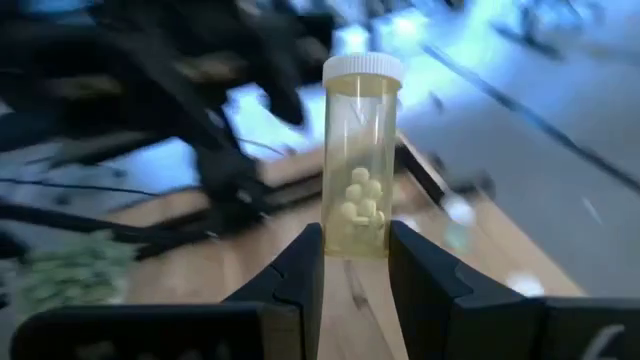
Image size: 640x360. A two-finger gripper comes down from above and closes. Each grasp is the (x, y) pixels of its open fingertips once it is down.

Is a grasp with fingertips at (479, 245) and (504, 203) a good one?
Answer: No

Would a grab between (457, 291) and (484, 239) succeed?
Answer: No

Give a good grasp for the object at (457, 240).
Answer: [[430, 213], [483, 244]]

